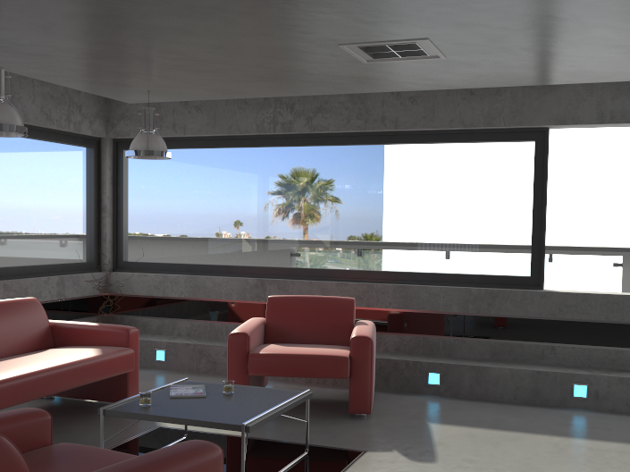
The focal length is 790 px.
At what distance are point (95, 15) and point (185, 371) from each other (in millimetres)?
4563

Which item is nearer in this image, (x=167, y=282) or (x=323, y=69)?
(x=323, y=69)

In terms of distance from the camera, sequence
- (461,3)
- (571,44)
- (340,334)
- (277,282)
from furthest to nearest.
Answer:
(277,282) → (340,334) → (571,44) → (461,3)

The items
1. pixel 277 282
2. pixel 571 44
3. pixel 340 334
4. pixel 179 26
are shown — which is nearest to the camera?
pixel 179 26

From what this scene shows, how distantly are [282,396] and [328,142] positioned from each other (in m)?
3.61

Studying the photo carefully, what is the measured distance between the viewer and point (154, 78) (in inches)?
242

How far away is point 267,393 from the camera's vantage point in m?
5.16

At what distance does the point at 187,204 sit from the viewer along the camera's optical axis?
872 centimetres

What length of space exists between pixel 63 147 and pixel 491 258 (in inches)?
179

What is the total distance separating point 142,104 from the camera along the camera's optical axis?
8.68m

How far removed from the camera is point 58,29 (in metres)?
4.64

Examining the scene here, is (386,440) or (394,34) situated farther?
(386,440)

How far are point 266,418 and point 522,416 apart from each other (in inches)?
109

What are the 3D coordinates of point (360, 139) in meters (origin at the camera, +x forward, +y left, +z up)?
(7.96, -0.45, 0.95)

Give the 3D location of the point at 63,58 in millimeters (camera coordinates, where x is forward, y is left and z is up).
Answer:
(5469, 1717, 1210)

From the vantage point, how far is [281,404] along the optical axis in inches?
189

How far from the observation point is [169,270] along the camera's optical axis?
28.7 feet

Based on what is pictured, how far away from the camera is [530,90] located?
7266 millimetres

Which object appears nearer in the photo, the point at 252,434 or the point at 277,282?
the point at 252,434

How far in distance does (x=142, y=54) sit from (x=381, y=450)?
3.11 meters

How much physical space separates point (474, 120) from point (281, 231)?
2293 millimetres

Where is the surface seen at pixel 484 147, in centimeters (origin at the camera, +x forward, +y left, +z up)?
(759, -161, 84)

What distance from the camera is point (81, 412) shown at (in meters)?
6.29
